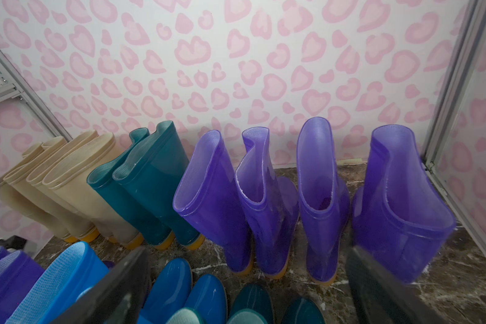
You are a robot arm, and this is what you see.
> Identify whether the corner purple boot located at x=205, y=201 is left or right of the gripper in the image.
From what I can see, left.
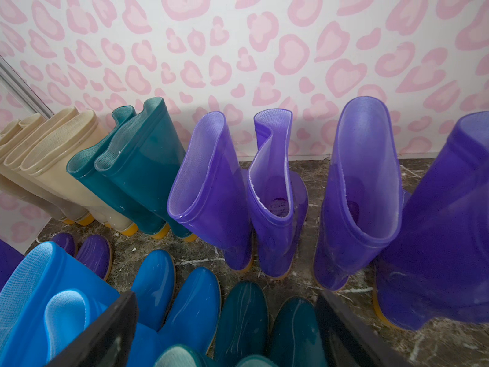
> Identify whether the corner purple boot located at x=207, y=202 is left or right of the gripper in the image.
From what I can see, left.
